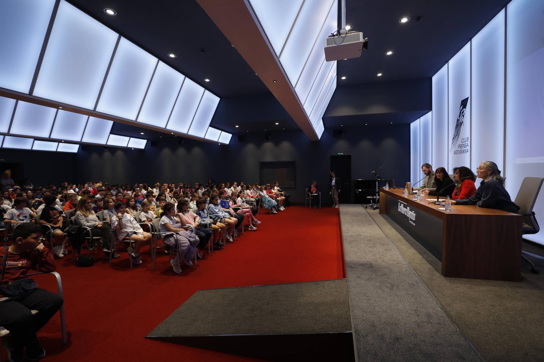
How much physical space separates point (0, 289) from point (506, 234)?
187 inches

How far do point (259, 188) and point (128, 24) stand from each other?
6.81 meters

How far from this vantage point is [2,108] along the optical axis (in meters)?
8.20

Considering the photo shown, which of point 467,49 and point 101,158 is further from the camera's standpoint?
point 101,158

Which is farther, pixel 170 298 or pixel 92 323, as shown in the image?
pixel 170 298

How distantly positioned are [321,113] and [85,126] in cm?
1064

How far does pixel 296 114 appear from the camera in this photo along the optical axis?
6.86 m

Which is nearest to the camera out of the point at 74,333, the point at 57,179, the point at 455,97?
the point at 74,333

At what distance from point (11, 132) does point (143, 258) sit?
28.7 ft

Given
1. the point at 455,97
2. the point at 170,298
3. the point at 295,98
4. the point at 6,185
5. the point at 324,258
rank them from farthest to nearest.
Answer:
1. the point at 6,185
2. the point at 455,97
3. the point at 295,98
4. the point at 324,258
5. the point at 170,298

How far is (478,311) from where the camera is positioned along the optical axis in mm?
2072

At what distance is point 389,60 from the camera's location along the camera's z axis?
683cm

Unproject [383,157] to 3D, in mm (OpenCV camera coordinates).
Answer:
(5037, -1060, 10867)

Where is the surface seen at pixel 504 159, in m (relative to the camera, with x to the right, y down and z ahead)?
(4.62, -0.44, 4.76)

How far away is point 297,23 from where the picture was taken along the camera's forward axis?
3723mm

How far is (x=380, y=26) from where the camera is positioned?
204 inches

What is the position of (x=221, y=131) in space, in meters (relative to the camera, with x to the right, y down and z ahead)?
(-2.49, -2.46, 11.77)

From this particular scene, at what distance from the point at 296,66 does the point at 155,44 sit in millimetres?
3550

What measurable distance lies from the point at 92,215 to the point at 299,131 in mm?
9259

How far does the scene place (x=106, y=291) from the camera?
3215mm

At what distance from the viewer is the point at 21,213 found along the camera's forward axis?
4801mm

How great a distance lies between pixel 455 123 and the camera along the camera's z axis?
6660mm

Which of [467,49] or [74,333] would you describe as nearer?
[74,333]
